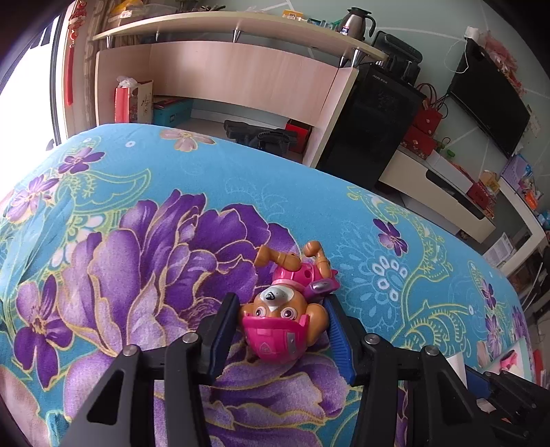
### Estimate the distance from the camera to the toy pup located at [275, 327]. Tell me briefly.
89 millimetres.

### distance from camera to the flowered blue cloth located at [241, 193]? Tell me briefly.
Somewhere near 184 millimetres.

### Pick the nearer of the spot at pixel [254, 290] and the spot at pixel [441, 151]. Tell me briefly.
Closer: the spot at pixel [254, 290]

